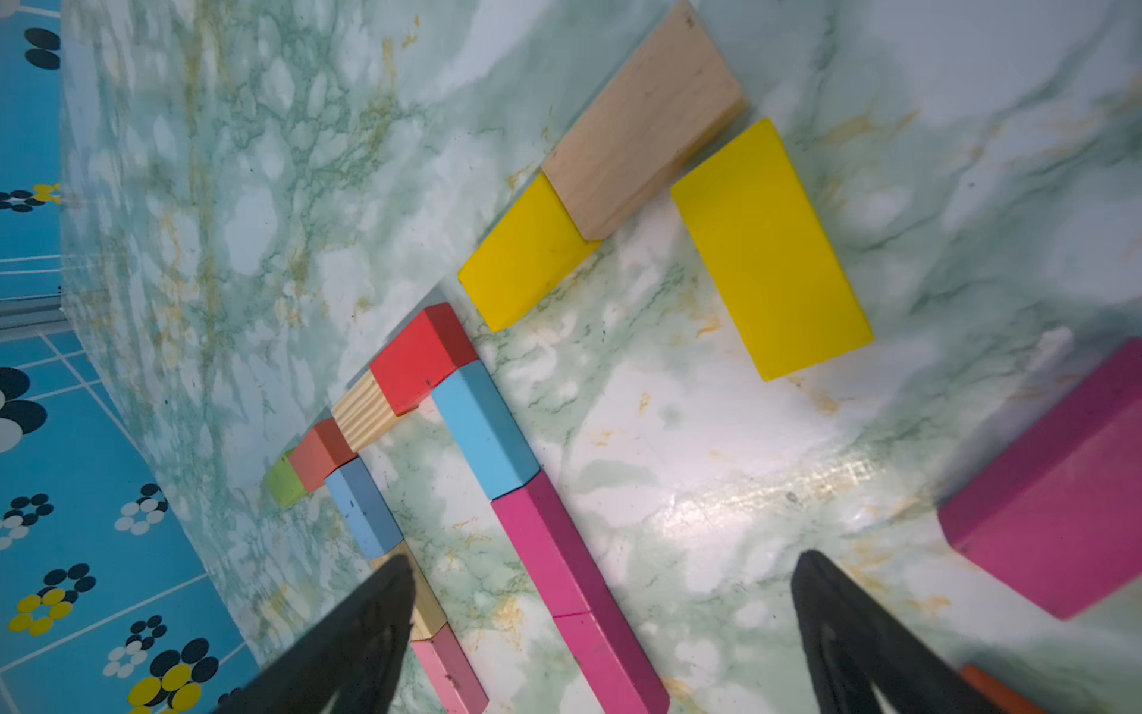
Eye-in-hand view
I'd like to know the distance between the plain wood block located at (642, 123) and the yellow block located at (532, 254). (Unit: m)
0.055 m.
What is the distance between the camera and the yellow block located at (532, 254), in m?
0.145 m.
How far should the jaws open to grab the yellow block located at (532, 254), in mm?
31 mm.
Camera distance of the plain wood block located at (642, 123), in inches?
4.6 in.
